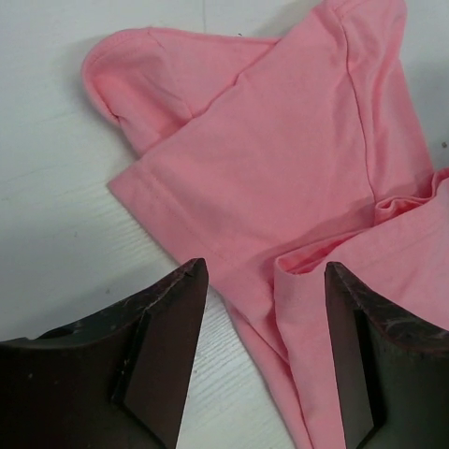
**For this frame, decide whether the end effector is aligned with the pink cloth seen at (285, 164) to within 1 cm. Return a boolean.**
false

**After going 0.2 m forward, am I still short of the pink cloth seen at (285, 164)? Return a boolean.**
false

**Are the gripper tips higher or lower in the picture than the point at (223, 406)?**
higher

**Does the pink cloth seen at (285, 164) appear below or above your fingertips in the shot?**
above

